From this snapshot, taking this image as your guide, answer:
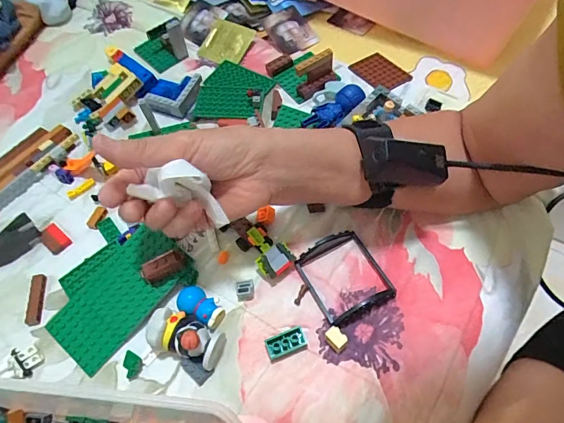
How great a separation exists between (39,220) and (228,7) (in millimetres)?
370

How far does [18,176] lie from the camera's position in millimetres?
440

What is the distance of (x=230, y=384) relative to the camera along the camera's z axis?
326 mm

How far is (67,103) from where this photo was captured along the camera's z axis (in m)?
0.520

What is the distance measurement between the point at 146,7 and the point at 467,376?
625 millimetres

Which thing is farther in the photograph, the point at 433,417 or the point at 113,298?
the point at 113,298

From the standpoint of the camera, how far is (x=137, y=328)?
35.2 centimetres

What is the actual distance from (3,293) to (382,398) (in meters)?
0.356

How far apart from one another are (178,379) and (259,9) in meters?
0.465

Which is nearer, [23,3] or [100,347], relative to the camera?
[100,347]

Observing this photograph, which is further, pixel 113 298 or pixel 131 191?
pixel 113 298

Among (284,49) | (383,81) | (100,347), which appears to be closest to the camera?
(100,347)

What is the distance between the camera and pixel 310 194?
0.329 meters

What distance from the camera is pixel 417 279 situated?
0.360 meters

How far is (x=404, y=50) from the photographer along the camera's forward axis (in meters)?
0.507

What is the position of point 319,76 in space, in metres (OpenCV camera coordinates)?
(0.043, -0.158, 0.475)

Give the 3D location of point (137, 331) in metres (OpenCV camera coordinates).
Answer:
(-0.125, 0.104, 0.351)

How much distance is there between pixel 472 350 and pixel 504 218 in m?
0.141

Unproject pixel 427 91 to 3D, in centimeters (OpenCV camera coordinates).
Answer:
(16.8, -13.8, 46.7)

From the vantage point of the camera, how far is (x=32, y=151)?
46.5cm

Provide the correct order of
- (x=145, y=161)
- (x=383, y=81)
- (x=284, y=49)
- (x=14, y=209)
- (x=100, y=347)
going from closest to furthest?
(x=145, y=161)
(x=100, y=347)
(x=14, y=209)
(x=383, y=81)
(x=284, y=49)

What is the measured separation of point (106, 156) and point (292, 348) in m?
0.203

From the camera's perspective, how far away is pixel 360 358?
12.84 inches
